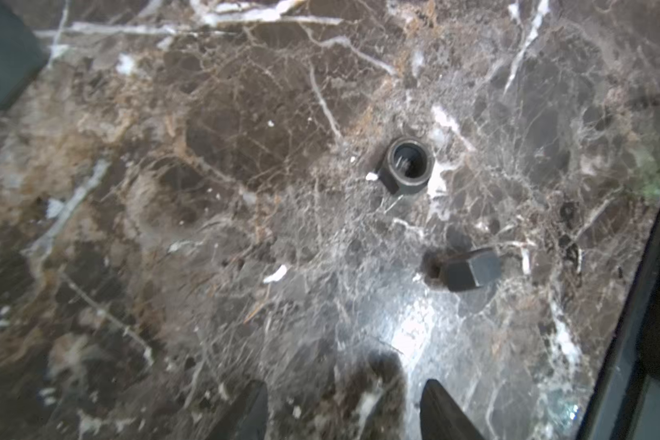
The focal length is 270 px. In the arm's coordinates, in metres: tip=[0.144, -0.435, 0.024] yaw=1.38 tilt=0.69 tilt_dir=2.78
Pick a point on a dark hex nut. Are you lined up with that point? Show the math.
Dark hex nut: at (468, 271)
Spot straight below the gripper: (338, 384)
Gap right in the image ~ 0.047 m
Gap up in the image ~ 0.040 m
Image right, in the arm's axes = (cos(yaw), sin(yaw)) = (cos(1.38), sin(1.38)) = (0.190, 0.982)
Image up, in the arm's axes = (-sin(yaw), cos(yaw)) = (-0.982, 0.190)
Move = gap right * image right + gap up * image up = 0.047 * (0.190, 0.982) + 0.040 * (-0.982, 0.190) = (-0.030, 0.054) m
New position = tip + move = (0.144, -0.435) + (-0.030, 0.054) = (0.114, -0.381) m
Distance to move = sqrt((-0.030)**2 + 0.054**2) = 0.062 m
Lined up (within 0.02 m)? 0.062 >= 0.02, so no
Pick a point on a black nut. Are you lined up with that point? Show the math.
Black nut: at (395, 179)
Spot straight below the gripper: (338, 384)
Gap right in the image ~ 0.023 m
Gap up in the image ~ 0.076 m
Image right, in the arm's axes = (cos(yaw), sin(yaw)) = (cos(1.38), sin(1.38)) = (0.190, 0.982)
Image up, in the arm's axes = (-sin(yaw), cos(yaw)) = (-0.982, 0.190)
Move = gap right * image right + gap up * image up = 0.023 * (0.190, 0.982) + 0.076 * (-0.982, 0.190) = (-0.070, 0.037) m
New position = tip + move = (0.144, -0.435) + (-0.070, 0.037) = (0.074, -0.398) m
Distance to move = sqrt((-0.070)**2 + 0.037**2) = 0.079 m
Lined up (within 0.02 m)? 0.079 >= 0.02, so no
